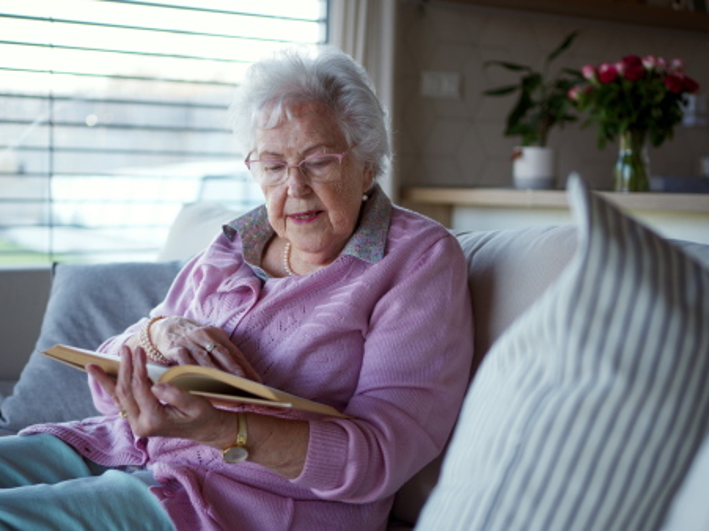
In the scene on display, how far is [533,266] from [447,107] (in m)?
2.40

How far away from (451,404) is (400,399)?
3.9 inches

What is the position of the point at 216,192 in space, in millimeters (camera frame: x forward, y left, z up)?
(3649, 539, 285)

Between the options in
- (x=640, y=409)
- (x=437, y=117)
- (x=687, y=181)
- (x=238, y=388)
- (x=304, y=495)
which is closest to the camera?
(x=640, y=409)

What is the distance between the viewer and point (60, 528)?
1318mm

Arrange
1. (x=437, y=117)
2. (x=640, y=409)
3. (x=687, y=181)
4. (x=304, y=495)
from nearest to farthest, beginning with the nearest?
(x=640, y=409) < (x=304, y=495) < (x=687, y=181) < (x=437, y=117)

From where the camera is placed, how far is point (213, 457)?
1.46 m

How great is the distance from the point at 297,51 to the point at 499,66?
2322 mm

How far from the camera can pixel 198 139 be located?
3.59m

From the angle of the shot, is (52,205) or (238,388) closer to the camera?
(238,388)

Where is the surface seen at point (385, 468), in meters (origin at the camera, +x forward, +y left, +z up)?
(1.32, -0.04, -0.29)

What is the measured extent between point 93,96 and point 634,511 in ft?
9.81

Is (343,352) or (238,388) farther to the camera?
(343,352)

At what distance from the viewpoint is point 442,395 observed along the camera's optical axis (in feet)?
4.57

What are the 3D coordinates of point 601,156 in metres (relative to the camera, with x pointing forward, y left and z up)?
(4.11, -1.07, 0.48)

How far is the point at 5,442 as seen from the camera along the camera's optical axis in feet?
5.26

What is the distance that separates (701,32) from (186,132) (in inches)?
92.8

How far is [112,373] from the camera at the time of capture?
1295 millimetres

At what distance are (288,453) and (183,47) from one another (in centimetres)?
254

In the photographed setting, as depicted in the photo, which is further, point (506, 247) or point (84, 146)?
point (84, 146)

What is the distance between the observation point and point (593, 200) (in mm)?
727

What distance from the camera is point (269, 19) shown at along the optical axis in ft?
11.9

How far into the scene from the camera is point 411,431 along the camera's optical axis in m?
1.34
